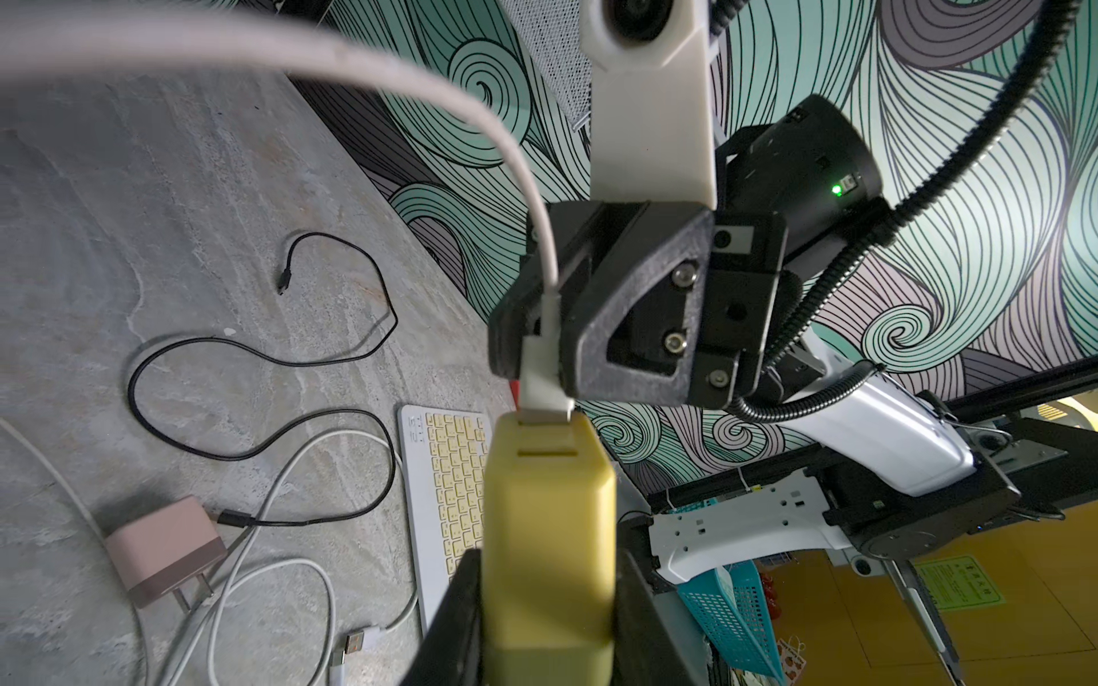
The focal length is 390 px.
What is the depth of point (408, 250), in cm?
56.5
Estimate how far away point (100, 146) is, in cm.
31.3
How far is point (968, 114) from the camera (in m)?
0.461
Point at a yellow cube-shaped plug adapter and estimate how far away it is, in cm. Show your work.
Pixel: (546, 558)
Edge pixels: (483, 548), (615, 550)
Size in the image = √((615 - 483)² + (550 - 548)²) = 132 px
True size ≈ 2.6 cm
Depth = focal length · true size / size in the image = 390 · 2.6 / 132 = 7.7 cm
